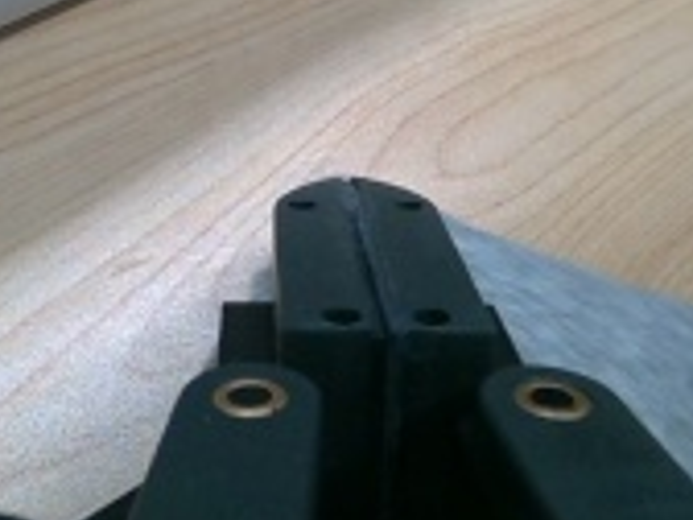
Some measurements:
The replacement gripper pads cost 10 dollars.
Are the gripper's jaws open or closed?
The gripper's jaws are closed, or very nearly so.
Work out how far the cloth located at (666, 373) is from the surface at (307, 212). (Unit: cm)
4.7
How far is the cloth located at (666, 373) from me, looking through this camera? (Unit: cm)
11.2
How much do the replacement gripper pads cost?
The replacement gripper pads cost 10 dollars.
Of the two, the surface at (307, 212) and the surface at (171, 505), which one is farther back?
surface at (307, 212)
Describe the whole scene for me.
A dark gripper with rounded tips and small holes reaches in from the bottom of the view. Beneath it is a pale surface with a wood-grain pattern, and a flat blue-grey piece that looks like cloth lies on the right.
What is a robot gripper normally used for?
It is normally used for grasping, holding and moving objects.
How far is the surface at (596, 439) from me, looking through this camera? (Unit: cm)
7.0
